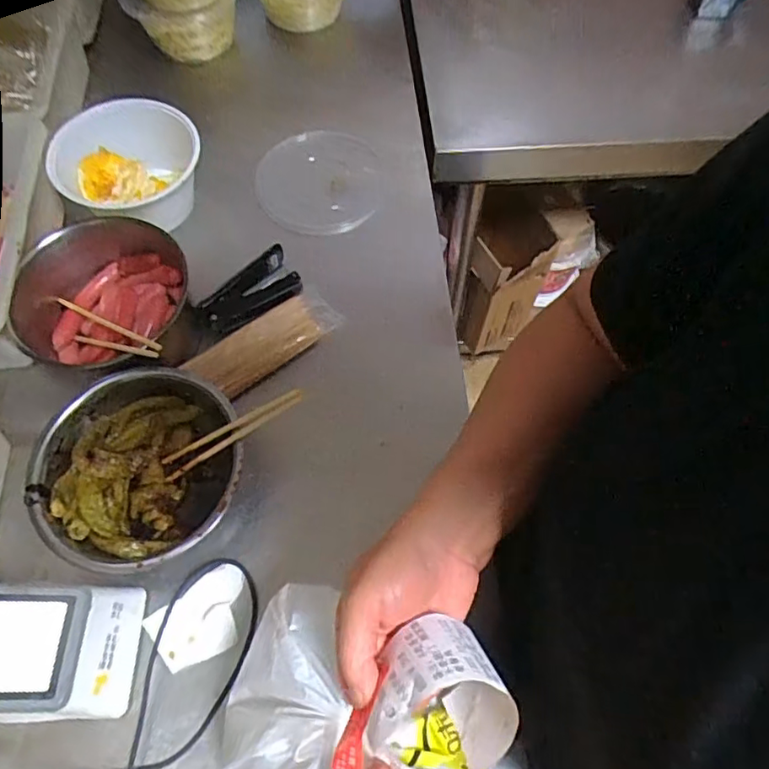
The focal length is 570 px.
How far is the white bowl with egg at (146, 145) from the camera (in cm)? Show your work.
Endpoints: (45, 164), (197, 164)
Real size ≈ 17.9 cm
Apparent size = 197 - 45 = 152 px
Distance from the camera = focal length * real size / apparent size = 570 * 17.9 / 152 = 67.1 cm
